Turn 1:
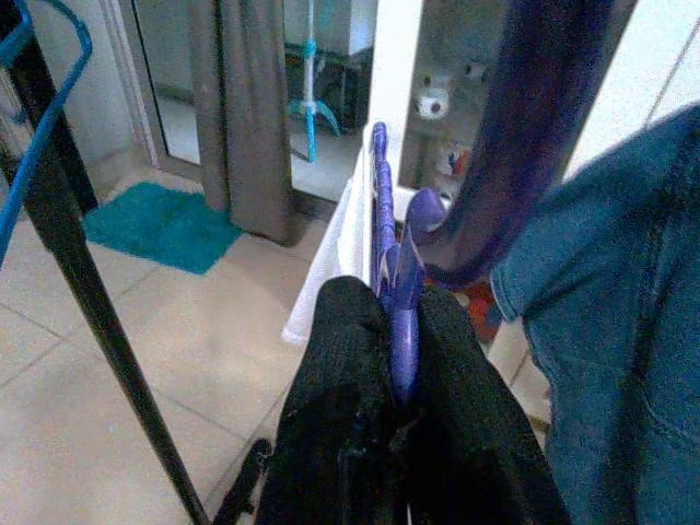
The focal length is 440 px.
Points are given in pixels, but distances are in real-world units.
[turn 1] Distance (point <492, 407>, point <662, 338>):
23.5 centimetres
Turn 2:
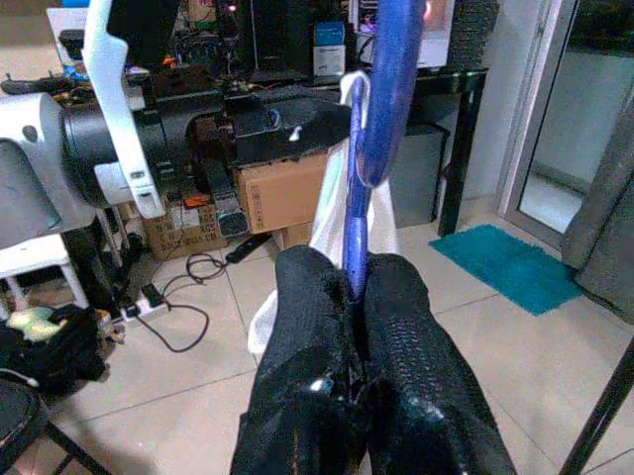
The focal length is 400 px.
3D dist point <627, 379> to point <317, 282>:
62.9 centimetres
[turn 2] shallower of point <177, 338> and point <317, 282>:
Point <317, 282>
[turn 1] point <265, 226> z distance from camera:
121.7 centimetres
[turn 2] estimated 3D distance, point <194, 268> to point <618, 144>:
138.2 centimetres
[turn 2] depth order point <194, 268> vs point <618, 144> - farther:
Point <194, 268>
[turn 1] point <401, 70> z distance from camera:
58.9 centimetres
